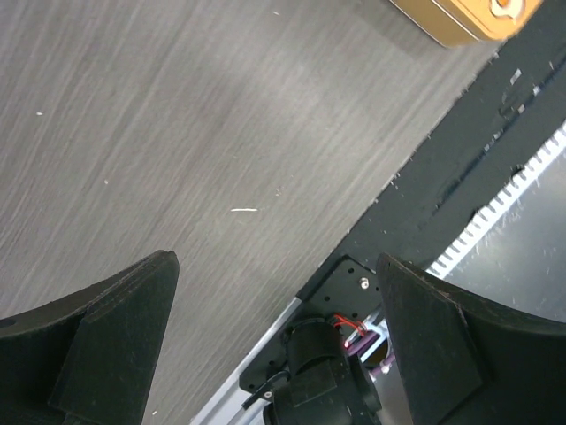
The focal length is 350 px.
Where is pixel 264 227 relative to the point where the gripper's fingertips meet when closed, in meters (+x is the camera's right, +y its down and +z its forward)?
(-0.015, -0.006, 0.191)

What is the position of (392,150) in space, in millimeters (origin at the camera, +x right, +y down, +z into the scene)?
(103, -61, 329)

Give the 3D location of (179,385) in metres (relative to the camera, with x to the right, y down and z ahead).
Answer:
(-0.121, 0.197, 0.397)

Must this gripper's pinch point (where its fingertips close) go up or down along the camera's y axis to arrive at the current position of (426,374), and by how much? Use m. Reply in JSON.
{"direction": "down", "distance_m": 0.028}

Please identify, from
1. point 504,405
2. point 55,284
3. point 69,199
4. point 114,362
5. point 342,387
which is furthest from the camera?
point 55,284

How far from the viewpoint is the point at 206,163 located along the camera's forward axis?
312 mm

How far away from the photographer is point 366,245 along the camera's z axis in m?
0.36

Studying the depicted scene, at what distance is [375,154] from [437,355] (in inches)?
10.14

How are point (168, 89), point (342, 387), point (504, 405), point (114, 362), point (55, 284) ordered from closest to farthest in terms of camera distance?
point (504, 405)
point (114, 362)
point (342, 387)
point (168, 89)
point (55, 284)

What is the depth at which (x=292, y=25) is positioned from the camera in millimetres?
281

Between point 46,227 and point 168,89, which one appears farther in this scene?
point 46,227

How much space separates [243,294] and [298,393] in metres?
0.12

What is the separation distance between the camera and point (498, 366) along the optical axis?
6.8 cm

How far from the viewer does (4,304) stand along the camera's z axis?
33.6 cm

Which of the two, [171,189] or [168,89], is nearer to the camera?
[168,89]

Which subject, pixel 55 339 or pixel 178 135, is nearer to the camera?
pixel 55 339

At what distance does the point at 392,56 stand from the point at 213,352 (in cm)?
34.9

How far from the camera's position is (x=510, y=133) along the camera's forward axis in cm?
33.5

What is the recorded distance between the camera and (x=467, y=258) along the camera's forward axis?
380mm

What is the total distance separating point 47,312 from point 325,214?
282mm

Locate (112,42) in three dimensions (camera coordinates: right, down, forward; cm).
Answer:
(-13.4, -13.5, 27.0)

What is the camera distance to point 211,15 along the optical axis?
0.891 ft

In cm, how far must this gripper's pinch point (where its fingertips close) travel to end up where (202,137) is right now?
18.9

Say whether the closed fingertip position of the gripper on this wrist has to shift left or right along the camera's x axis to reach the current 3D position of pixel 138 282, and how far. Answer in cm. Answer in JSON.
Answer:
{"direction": "left", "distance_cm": 4.2}

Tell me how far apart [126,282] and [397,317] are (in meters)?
0.09

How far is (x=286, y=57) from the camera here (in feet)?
0.95

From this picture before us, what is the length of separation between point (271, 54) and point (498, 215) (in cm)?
28.5
